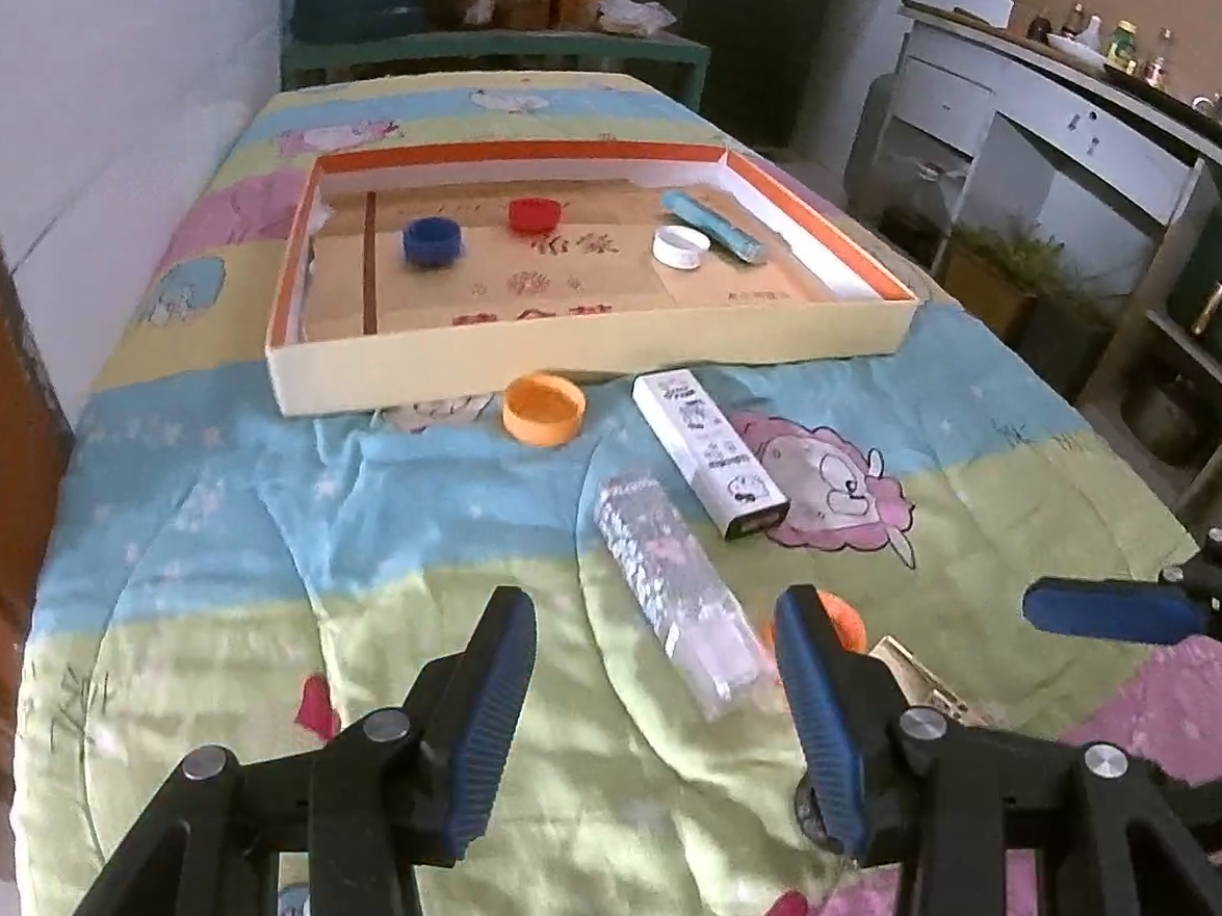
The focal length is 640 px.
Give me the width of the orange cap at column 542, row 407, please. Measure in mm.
~31 mm
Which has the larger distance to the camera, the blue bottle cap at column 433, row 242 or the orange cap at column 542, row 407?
the blue bottle cap
